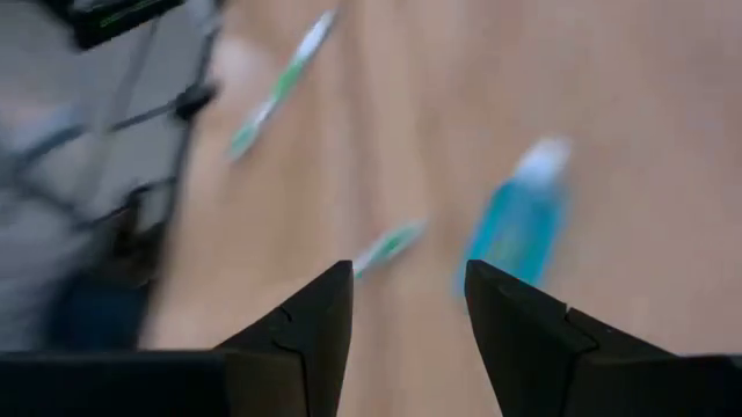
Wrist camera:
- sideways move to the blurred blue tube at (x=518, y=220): Right: 66 mm
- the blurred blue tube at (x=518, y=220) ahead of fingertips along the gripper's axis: 87 mm
